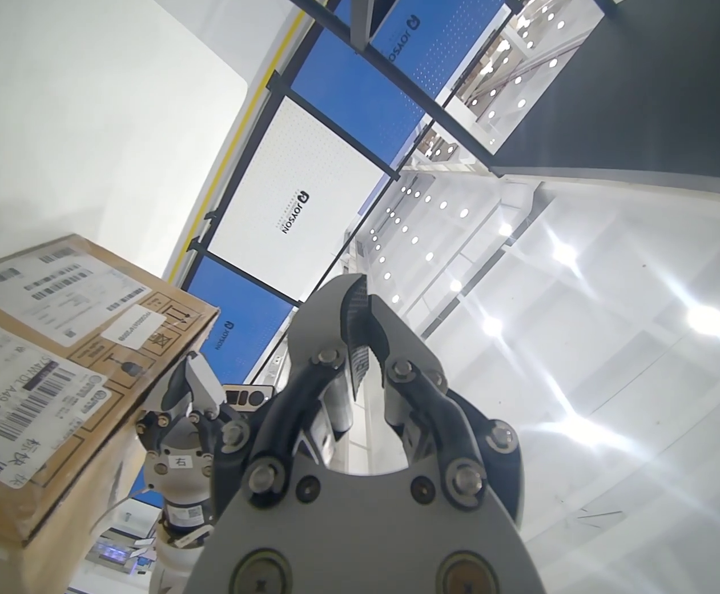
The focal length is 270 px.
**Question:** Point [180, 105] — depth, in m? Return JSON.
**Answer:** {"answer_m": 0.308}

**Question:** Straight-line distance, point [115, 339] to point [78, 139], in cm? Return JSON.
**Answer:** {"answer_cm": 17.3}

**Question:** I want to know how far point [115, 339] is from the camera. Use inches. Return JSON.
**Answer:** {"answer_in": 8.7}

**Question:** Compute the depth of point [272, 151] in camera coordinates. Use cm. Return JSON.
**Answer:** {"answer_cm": 214.3}

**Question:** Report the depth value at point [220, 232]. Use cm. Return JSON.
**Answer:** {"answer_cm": 238.3}

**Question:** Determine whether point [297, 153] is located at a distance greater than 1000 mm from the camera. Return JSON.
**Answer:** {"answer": true}

